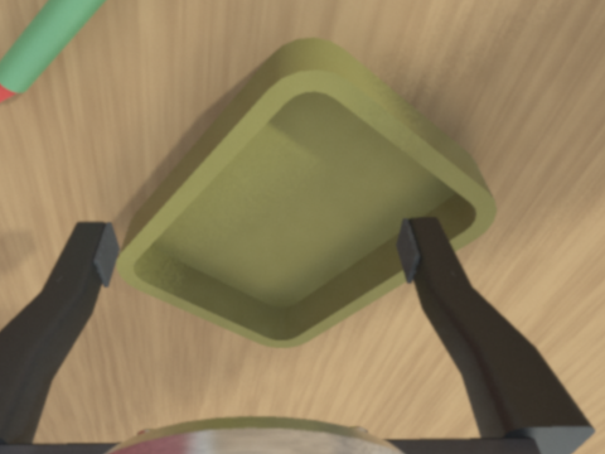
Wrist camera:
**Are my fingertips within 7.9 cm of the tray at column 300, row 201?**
yes

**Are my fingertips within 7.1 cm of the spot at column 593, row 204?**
no

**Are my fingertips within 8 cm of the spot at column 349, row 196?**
yes

